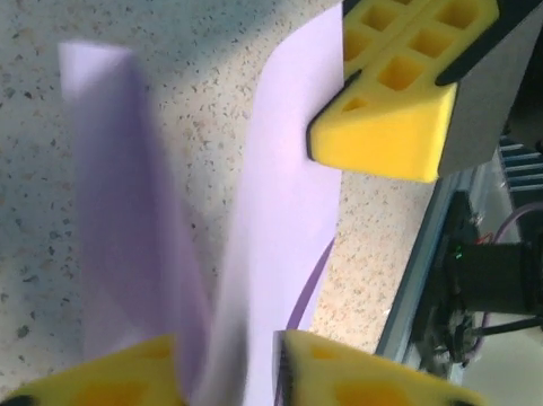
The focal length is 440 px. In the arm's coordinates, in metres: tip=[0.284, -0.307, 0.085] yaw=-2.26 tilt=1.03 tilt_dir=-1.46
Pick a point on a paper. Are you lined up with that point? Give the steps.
Paper: pixel (140, 275)
Spot straight below the gripper: (67, 324)
Offset right in the picture ≈ 0.027 m
Offset up in the picture ≈ 0.016 m
Picture right, in the arm's axes = (cos(yaw), sin(yaw)) = (cos(-2.26), sin(-2.26)) = (-0.636, -0.772)
Picture up, in the arm's axes = (-sin(yaw), cos(yaw)) = (0.772, -0.636)
Move = offset right × picture right + offset up × picture up = 0.027 × (-0.636, -0.772) + 0.016 × (0.772, -0.636) = (-0.005, -0.031) m
Target = tip + move = (0.284, -0.307) + (-0.005, -0.031) = (0.279, -0.338) m
Length of the move = √((-0.005)² + (-0.031)²) = 0.031 m
Lined up (within 0.02 m)? 0.031 ≥ 0.02, so no
